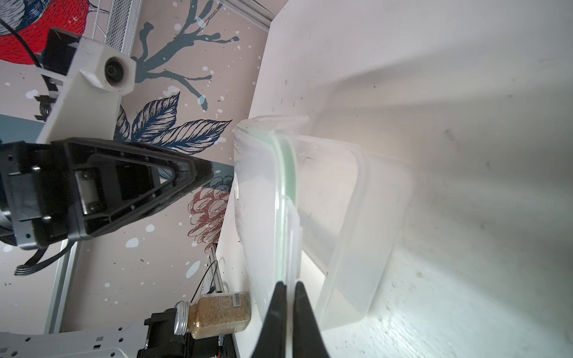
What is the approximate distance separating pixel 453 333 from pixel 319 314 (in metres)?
0.10

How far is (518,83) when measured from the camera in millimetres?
120

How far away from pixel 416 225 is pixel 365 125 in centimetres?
10.7

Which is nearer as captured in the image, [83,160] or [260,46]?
[83,160]

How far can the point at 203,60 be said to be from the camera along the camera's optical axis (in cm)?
61.7

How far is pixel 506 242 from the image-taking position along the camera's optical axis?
11.1 cm

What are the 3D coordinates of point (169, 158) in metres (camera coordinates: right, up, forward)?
(-0.090, 0.014, 0.156)

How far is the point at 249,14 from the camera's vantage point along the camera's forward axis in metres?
0.64

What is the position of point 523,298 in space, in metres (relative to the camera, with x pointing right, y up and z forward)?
(0.122, -0.058, 0.103)

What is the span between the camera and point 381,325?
0.527 feet

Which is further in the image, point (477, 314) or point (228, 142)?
point (228, 142)

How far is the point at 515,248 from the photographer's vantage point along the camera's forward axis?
0.11 m

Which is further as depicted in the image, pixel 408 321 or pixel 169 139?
pixel 169 139

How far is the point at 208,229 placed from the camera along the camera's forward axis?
0.71 m

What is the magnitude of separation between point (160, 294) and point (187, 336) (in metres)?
0.40

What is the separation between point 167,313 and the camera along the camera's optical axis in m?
0.39

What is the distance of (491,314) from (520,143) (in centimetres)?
9.2
